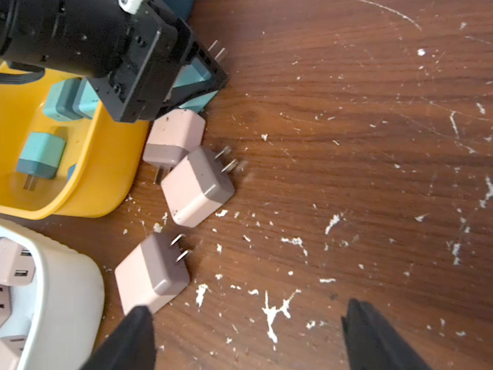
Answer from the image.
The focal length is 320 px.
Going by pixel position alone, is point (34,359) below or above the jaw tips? below
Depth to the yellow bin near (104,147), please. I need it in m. about 0.274m
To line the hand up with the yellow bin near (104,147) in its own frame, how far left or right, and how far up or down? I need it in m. 0.118m to the left / 0.038m down
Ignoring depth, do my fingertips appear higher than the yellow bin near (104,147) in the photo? no
